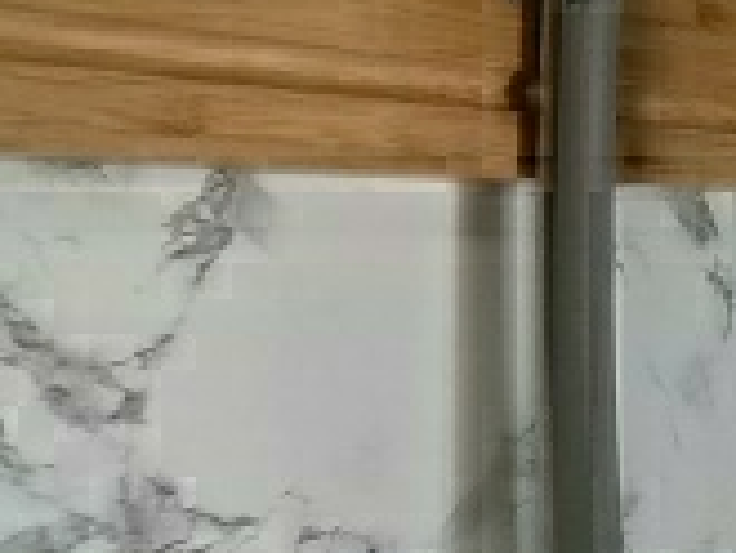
1. Tell me how far into the scene pixel (724, 474) sits, measured from the camera. Give it in cm. Format: JSON
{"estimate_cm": 39.3}
2. Can you see whether pixel (680, 336) or pixel (60, 341) is farther from the camera? Format: JSON
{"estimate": "pixel (680, 336)"}
3. Pixel (461, 51): less than 60 centimetres from camera? Format: JSON
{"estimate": true}
4. Camera distance of pixel (278, 6), in cm? Format: JSON
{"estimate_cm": 25.7}
